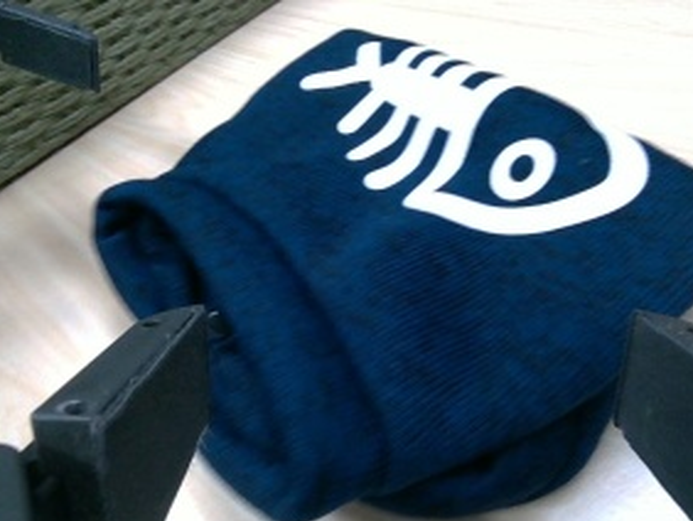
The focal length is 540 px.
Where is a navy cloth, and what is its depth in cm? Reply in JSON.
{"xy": [423, 232], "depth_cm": 17.1}
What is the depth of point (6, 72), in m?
0.316
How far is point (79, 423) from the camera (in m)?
0.060
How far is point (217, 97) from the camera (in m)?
0.349
